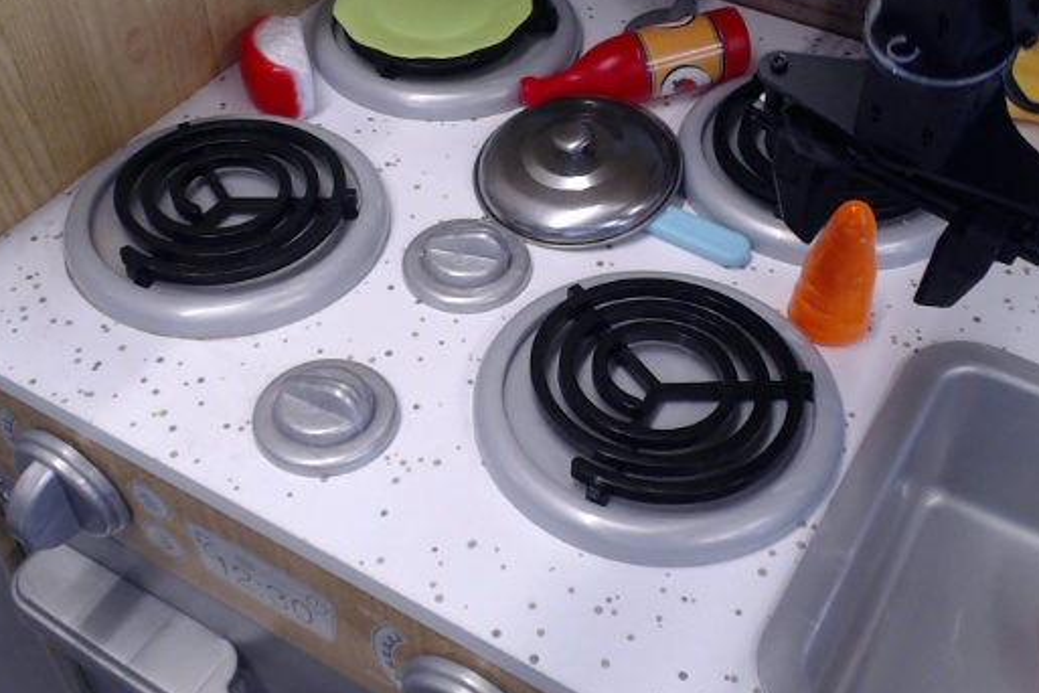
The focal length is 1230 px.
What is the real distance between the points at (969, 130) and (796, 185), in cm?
5.9
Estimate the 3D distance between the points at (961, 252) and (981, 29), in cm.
8.5
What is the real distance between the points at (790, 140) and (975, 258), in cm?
6.6
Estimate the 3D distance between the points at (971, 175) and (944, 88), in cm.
4.6
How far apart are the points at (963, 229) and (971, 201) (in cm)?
1.1
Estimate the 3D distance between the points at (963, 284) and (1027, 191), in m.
0.043
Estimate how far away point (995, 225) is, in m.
0.365
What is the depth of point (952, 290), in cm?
39.4
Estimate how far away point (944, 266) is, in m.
0.385
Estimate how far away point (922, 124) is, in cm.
34.6
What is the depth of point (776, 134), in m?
0.390
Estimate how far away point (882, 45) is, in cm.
32.6
